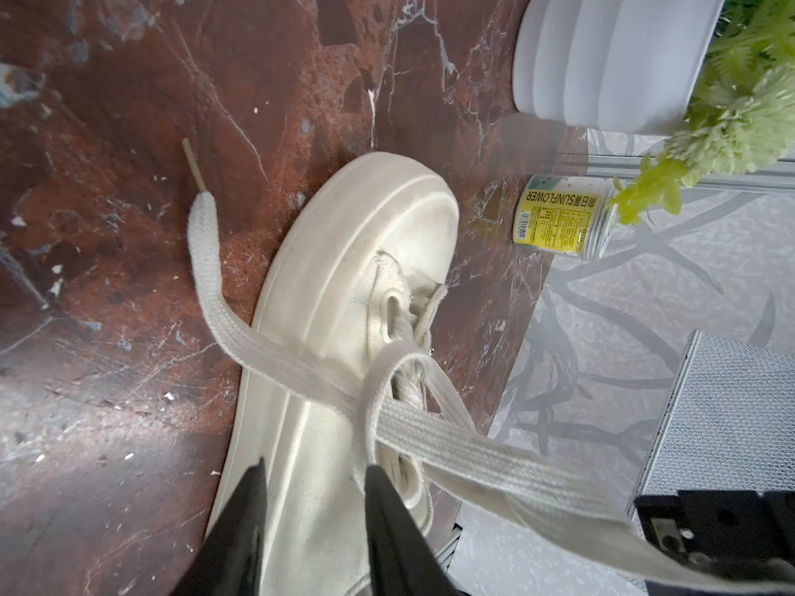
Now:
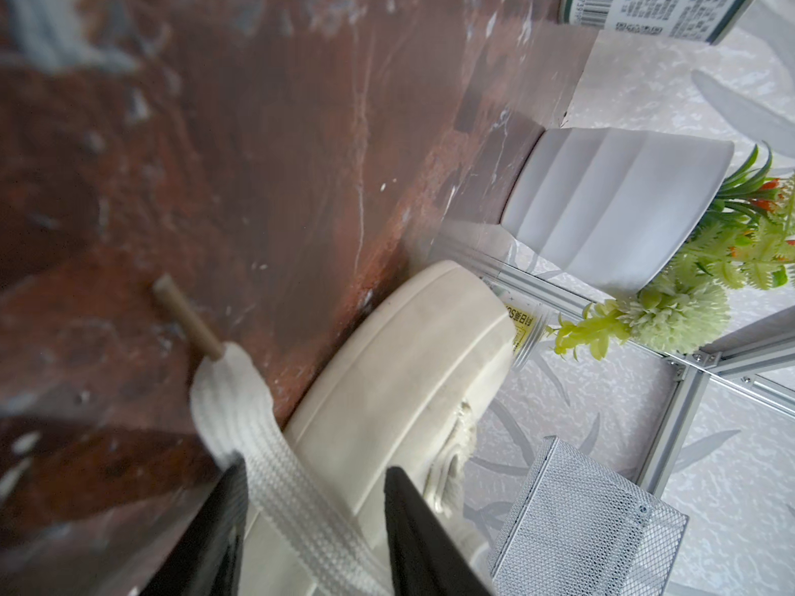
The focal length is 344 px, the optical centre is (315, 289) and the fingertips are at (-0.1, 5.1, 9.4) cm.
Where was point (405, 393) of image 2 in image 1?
[326, 254]
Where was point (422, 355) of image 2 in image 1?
[337, 224]
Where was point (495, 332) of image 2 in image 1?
[404, 192]
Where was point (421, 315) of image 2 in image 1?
[337, 197]
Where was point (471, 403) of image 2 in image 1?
[391, 251]
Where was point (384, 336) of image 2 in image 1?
[311, 221]
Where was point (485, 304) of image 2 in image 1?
[397, 173]
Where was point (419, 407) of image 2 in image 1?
[337, 260]
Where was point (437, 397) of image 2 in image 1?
[350, 250]
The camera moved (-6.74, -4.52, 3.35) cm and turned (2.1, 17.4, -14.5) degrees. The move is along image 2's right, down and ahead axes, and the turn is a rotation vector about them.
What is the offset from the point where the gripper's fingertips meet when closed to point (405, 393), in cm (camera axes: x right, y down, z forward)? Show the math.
Same point in image 1: (326, 254)
Lens distortion: small
With the camera's turn undone = (326, 254) rotated by (-2.1, -17.4, 14.5) degrees = (228, 256)
Shift in x = 228 - 405 = -177 px
Pixels from centre = 228 - 315 = -87 px
Depth = (focal length · move right - pixels from centre · move ahead) / shift = (344 · (-6.74) - (-87) · 3.35) / (-177) = (-2318.56 - (-291.45)) / (-177) = -2027.11 / (-177) = 11.5 cm
Right of the camera ≈ 3.0 cm
Down from the camera ≈ 3.3 cm
Offset = (right, down, depth) - fingertips = (3.0, 3.3, 11.5) - (-0.1, 5.1, 9.4) = (3.1, -1.8, 2.1) cm
Between the fingers? no
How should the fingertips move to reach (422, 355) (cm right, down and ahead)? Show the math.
Same point in image 1: (337, 224)
Lens distortion: small
With the camera's turn undone = (337, 224) rotated by (-2.1, -17.4, 14.5) degrees = (247, 230)
Shift in x = 247 - 422 = -175 px
Pixels from centre = 247 - 315 = -68 px
Depth = (focal length · move right - pixels from centre · move ahead) / shift = (344 · (-6.74) - (-68) · 3.35) / (-175) = (-2318.56 - (-227.8)) / (-175) = -2090.76 / (-175) = 11.9 cm
Right of the camera ≈ 3.7 cm
Down from the camera ≈ 2.1 cm
Offset = (right, down, depth) - fingertips = (3.7, 2.1, 11.9) - (-0.1, 5.1, 9.4) = (3.8, -3.0, 2.5) cm
Between the fingers? no
